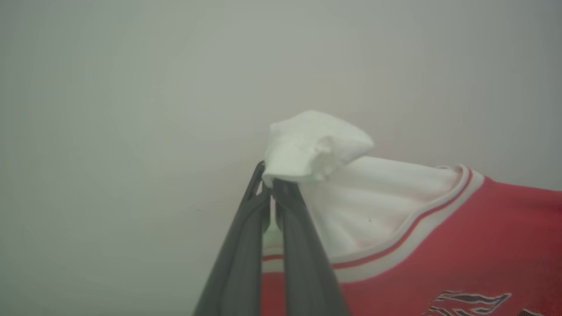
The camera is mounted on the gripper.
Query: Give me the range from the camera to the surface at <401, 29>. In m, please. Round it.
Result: Somewhere near 0.25 meters.
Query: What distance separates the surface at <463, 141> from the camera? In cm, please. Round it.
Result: It's roughly 31 centimeters from the lens.
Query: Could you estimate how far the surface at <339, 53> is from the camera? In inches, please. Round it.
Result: I'd estimate 10 inches.
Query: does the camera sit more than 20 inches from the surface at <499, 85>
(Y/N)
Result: N
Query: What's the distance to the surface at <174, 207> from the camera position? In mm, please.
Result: 326 millimeters, roughly.
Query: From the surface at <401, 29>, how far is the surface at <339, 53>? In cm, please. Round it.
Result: The distance is about 8 centimeters.
